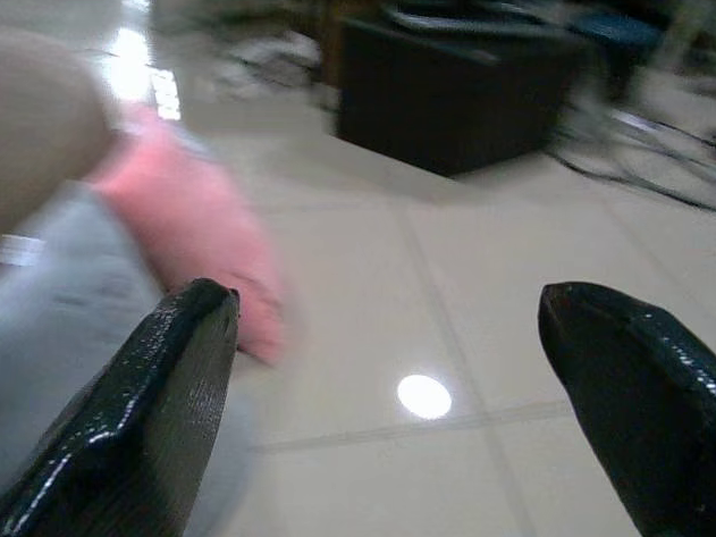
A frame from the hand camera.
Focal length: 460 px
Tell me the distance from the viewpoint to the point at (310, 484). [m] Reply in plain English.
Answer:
The distance from the camera to the point at (310, 484) is 0.611 m.
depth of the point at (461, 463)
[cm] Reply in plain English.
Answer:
The distance from the camera to the point at (461, 463) is 65.1 cm.
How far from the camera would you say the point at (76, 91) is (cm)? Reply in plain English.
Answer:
Relative to the camera, the point at (76, 91) sits at a depth of 57.5 cm.
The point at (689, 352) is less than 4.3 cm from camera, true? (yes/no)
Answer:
No.
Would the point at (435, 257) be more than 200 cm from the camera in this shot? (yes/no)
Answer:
No.
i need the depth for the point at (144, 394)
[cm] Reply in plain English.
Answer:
Seen from the camera, the point at (144, 394) lies at a depth of 6.0 cm.
